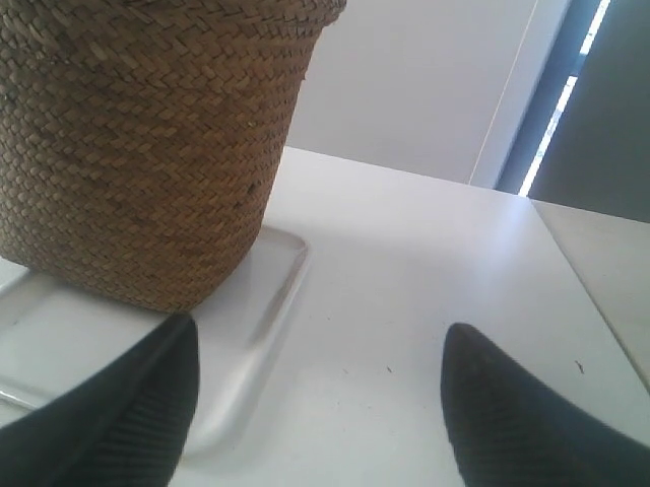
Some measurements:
### please estimate depth for the straw basket at 152,152
In centimetres, please.
29.8 cm

### checking depth order, the white tray at 254,334 or the spot at pixel 43,440 nearer the camera?
The spot at pixel 43,440

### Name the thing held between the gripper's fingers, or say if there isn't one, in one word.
nothing

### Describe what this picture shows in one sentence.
A brown woven basket sits on a white tray on a white surface, with two dark, blurry gripper fingers at the bottom of the view.

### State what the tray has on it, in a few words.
a brown woven basket

